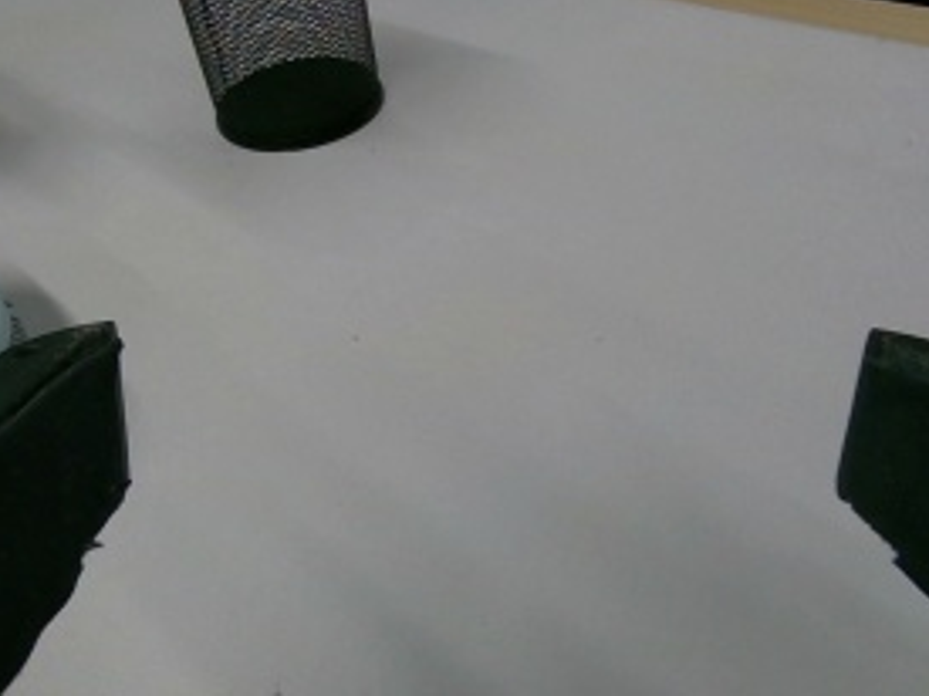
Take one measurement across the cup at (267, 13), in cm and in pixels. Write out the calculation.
Physical span ≈ 7.6 cm
Edges: (186, 24), (364, 2)
Span in pixels = √((364 − 186)² + (24 − 2)²) = 179 px
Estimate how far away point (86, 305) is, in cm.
27.4
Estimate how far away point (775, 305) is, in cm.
23.0
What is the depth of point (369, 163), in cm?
32.1
